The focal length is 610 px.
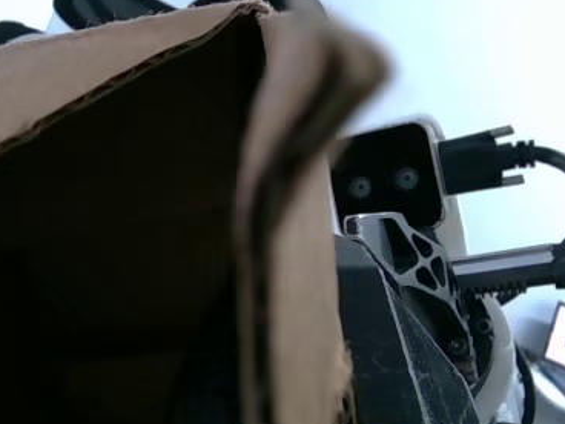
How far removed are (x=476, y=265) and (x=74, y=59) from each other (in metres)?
0.162

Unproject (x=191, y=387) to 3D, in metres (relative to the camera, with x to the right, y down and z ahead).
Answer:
(-0.010, 0.019, 0.065)

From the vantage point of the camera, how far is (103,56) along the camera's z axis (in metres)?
0.060

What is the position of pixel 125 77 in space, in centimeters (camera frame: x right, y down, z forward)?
(-1.6, -1.4, 6.0)

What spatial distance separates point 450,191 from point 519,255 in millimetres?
48

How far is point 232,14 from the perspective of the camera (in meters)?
0.068

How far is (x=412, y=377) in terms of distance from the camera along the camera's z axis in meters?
0.066

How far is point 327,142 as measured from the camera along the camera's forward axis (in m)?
0.069

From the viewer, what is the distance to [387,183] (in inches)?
9.44

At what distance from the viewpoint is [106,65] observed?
5.9cm

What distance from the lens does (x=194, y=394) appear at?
65mm

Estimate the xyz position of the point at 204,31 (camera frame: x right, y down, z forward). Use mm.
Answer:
(-8, -19, 64)

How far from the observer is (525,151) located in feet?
0.747

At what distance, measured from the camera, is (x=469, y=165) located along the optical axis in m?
0.233
